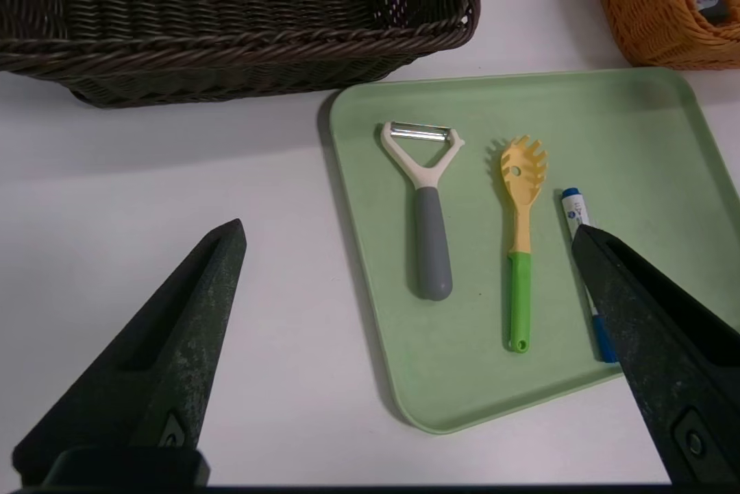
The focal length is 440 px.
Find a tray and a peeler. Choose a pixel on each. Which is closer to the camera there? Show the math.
Tray: pixel (689, 206), depth ≈ 41.9 cm
Peeler: pixel (429, 226), depth ≈ 32.6 cm
Depths: 32.6 < 41.9
Closer: peeler
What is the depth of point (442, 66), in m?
0.39
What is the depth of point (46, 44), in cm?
21.3
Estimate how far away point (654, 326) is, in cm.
8.7
